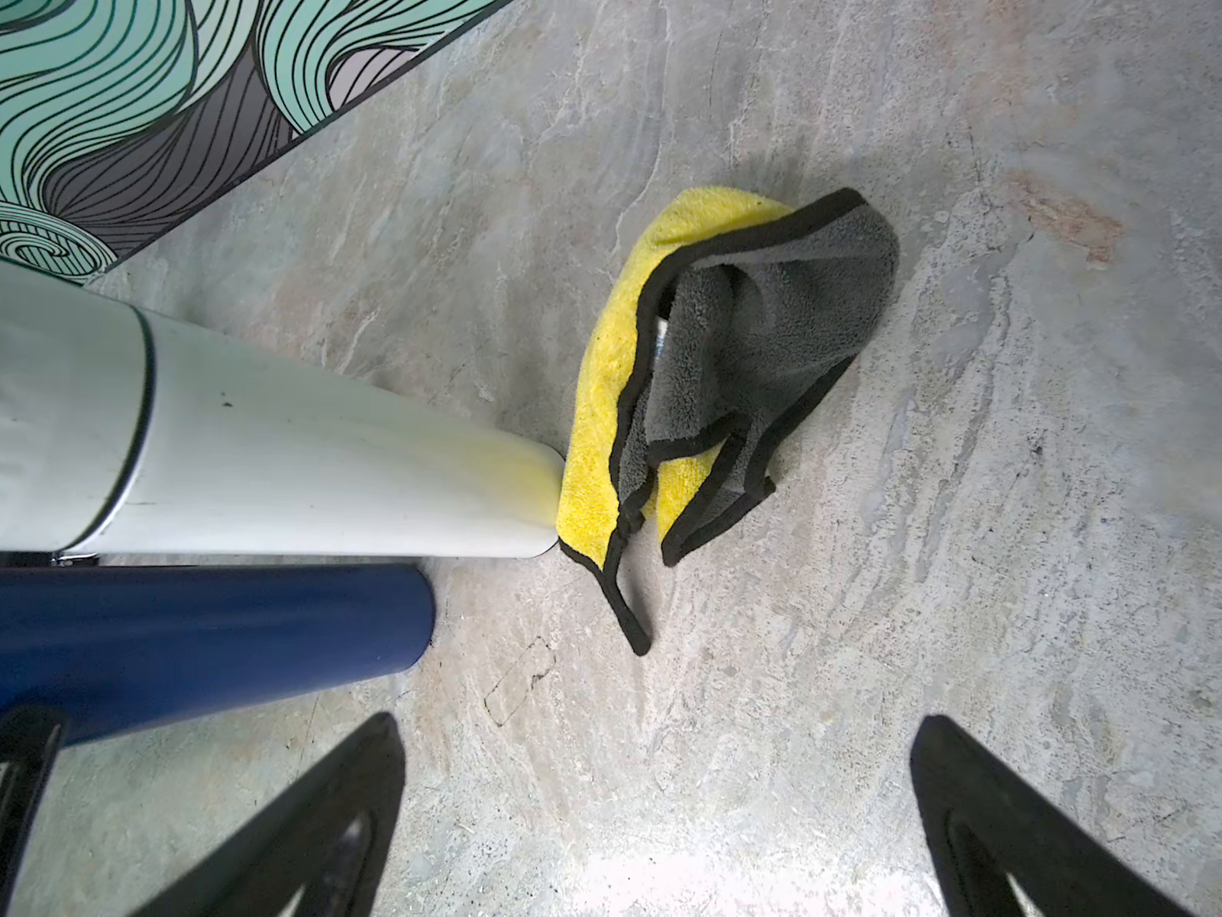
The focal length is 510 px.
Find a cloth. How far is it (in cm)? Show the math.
Pixel: (698, 358)
Edges: (596, 326), (780, 444)
Size in pixels = sqrt((780 - 596)^2 + (444 - 326)^2) = 219 px
Physical size: about 9.5 cm
Depth = focal length * physical size / size in pixels = 510 * 9.5 / 219 = 22.1 cm
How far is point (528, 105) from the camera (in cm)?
37.0
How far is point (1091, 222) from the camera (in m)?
0.221
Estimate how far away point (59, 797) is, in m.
0.465
